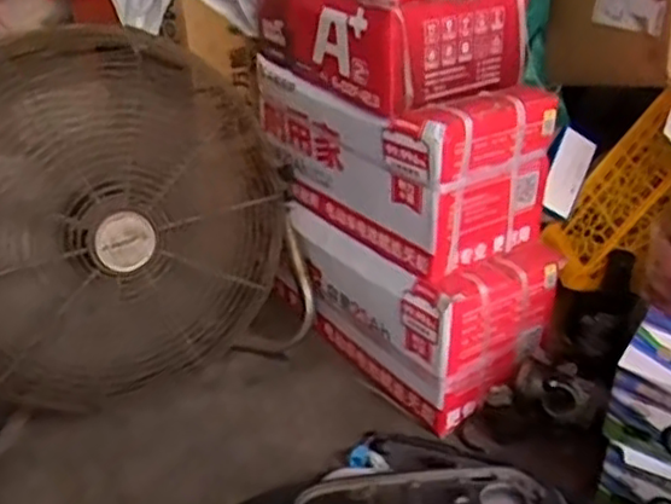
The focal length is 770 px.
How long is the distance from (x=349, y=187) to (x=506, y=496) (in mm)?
438

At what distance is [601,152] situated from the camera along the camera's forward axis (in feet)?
4.090

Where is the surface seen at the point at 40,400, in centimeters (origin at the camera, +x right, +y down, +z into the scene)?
(-34.3, 17.3, 91.7)

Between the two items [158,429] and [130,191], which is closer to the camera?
[130,191]

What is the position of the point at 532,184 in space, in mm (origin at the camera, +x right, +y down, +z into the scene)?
(257, -88, 997)

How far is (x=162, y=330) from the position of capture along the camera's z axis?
3.137ft

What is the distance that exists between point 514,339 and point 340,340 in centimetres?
27.2

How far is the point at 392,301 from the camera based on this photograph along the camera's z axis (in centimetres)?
100.9

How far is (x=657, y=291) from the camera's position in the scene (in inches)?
35.78

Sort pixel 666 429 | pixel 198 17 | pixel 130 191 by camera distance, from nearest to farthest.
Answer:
1. pixel 666 429
2. pixel 130 191
3. pixel 198 17

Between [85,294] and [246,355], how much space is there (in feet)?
1.076

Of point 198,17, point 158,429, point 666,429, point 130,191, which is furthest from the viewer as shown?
point 198,17

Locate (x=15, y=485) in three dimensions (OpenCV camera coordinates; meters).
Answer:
(-0.378, 0.275, 0.932)

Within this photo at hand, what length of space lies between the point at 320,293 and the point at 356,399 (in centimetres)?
16.7

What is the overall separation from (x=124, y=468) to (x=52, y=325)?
0.197 metres

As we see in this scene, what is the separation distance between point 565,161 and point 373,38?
33.8 cm

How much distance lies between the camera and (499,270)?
3.289 feet

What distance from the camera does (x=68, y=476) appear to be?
0.936 meters

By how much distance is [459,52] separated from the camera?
2.990 ft

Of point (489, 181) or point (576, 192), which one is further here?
point (576, 192)

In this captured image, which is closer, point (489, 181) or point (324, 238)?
point (489, 181)

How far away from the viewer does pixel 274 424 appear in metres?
1.026

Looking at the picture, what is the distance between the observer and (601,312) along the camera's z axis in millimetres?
1077
